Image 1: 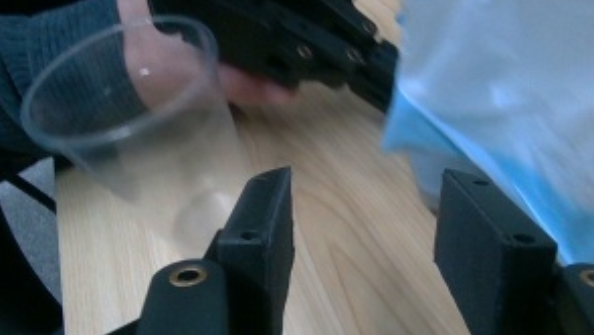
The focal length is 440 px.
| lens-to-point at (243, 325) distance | 8 cm |
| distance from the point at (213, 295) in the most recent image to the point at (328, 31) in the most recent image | 16 cm |
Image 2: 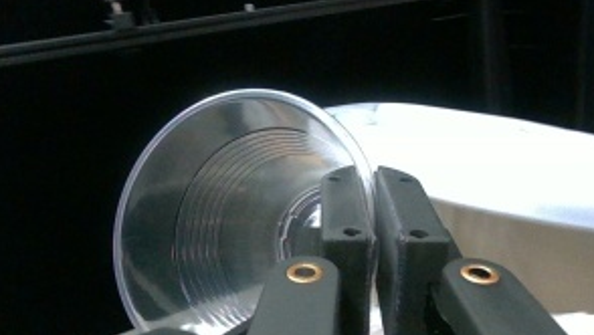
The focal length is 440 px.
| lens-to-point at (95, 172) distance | 101 cm |
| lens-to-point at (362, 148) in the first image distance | 24 cm |
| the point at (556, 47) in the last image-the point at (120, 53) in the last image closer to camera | the point at (120, 53) in the last image |
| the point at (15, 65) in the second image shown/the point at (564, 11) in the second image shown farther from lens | the point at (564, 11) in the second image shown |
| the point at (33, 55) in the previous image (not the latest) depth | 22 cm |
